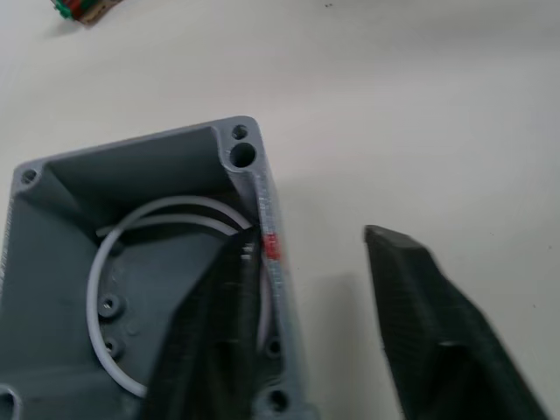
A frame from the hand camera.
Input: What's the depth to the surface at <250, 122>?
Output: 0.090 m
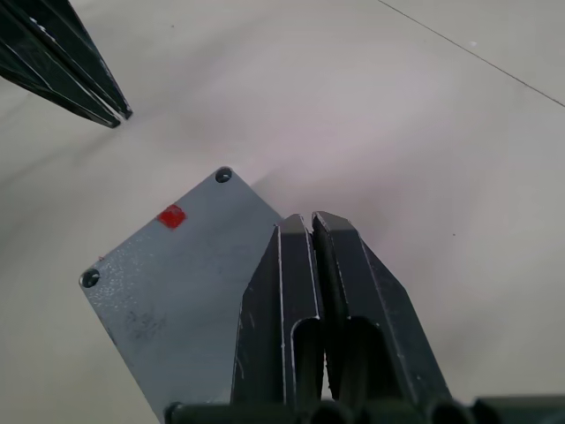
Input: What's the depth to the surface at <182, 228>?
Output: 0.133 m
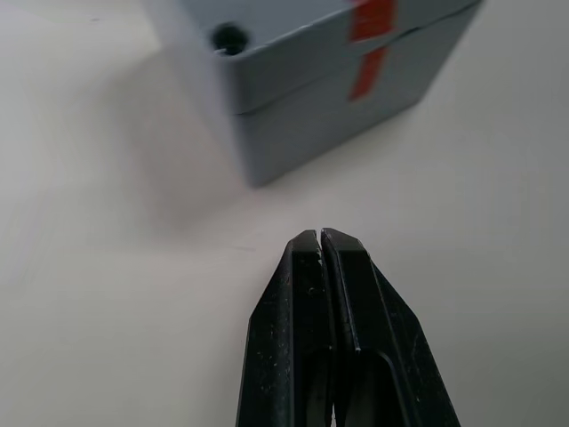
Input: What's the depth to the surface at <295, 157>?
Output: 0.111 m
